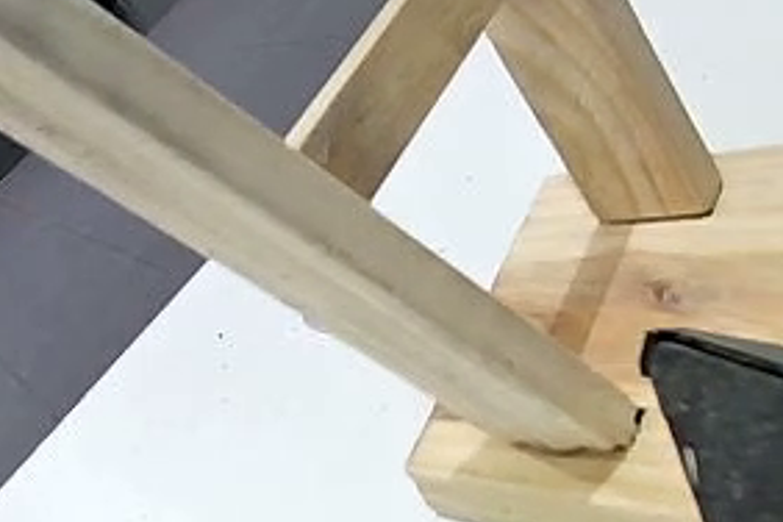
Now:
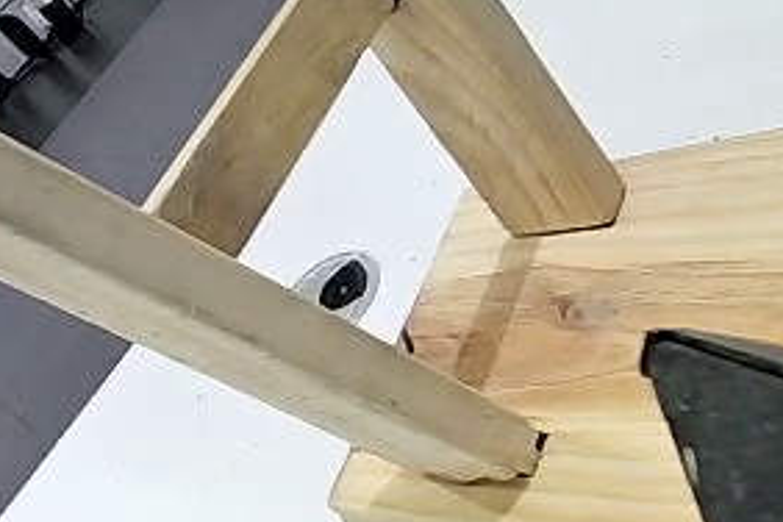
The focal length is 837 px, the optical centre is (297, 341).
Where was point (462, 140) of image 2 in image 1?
moved
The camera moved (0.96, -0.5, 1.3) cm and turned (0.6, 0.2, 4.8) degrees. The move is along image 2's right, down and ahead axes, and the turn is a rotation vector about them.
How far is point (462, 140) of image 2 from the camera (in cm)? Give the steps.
Same point in image 1: it moved, so can't triangulate
Estimated depth ≈ 26.8 cm
